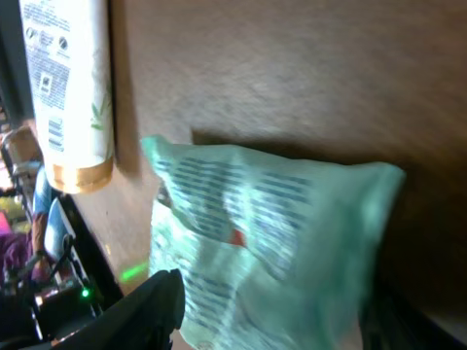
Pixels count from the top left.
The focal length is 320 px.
the printed barcode at (55,122) distance along gripper axis (cm):
13.4
the printed barcode at (55,122) side relative to gripper (left/right):
left
TCP vertical move in camera frame for the printed barcode at (55,122):
up
gap fingertips the package at (269,220) (cm):
2.6
